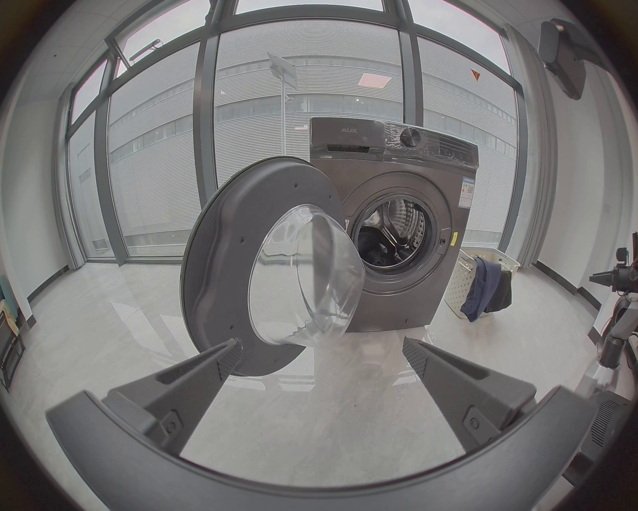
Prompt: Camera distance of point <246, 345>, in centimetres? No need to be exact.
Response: Around 24 centimetres

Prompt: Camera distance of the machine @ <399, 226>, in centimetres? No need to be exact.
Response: Around 81 centimetres

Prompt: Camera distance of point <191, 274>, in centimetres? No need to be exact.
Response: Around 17 centimetres

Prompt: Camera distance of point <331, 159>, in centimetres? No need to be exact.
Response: Around 45 centimetres

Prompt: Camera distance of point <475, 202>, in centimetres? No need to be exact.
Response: Around 124 centimetres

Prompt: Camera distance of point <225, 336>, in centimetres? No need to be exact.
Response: Around 20 centimetres

